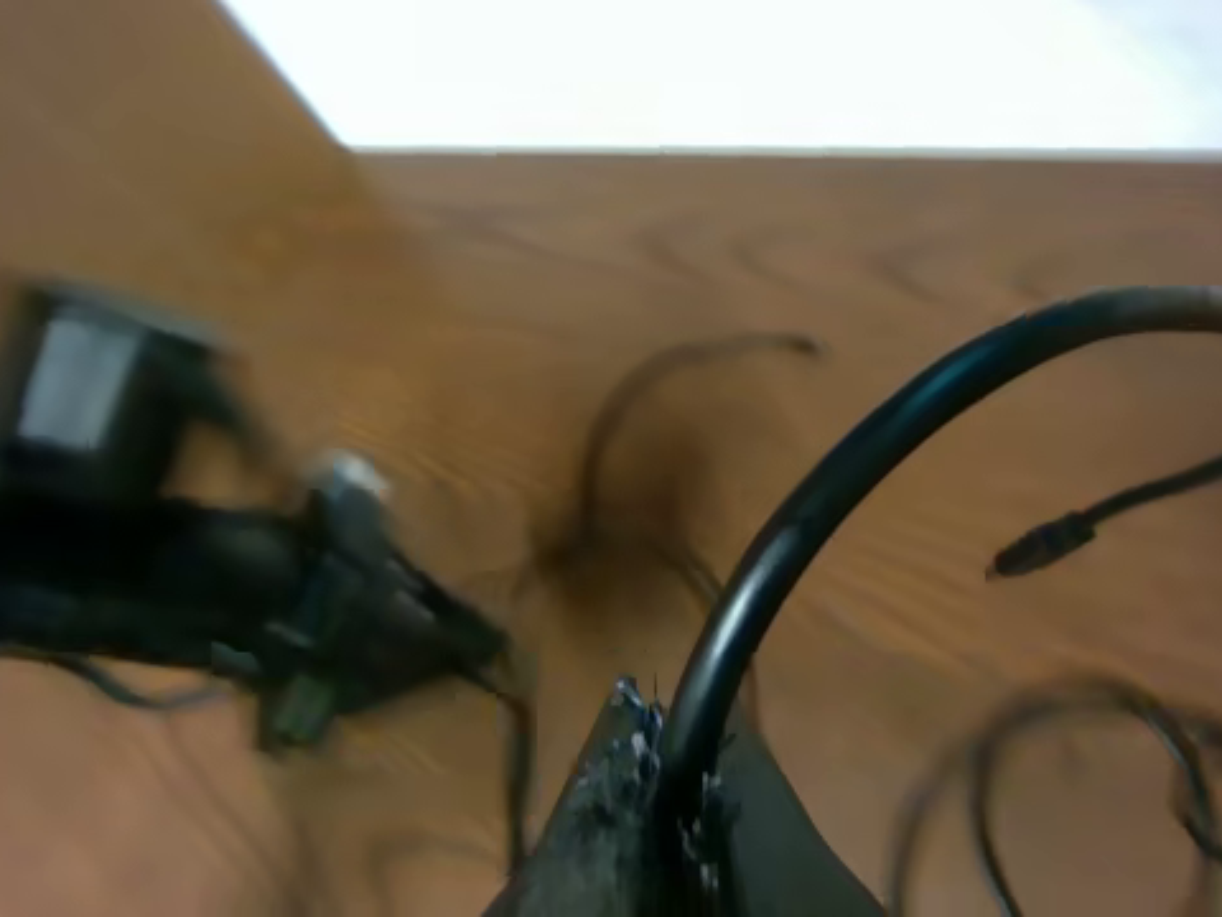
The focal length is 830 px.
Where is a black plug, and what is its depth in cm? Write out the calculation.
Pixel: (1057, 536)
Edge pixels: (989, 572), (1089, 522)
Span in the image = √((1089 - 989)² + (572 - 522)²) = 112 px
Real span ≈ 5.5 cm
Distance = focal length × real span / span in the image = 830 × 5.5 / 112 = 40.8 cm
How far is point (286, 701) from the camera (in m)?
0.312
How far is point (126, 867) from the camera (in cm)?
54.3
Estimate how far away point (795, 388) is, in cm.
52.5
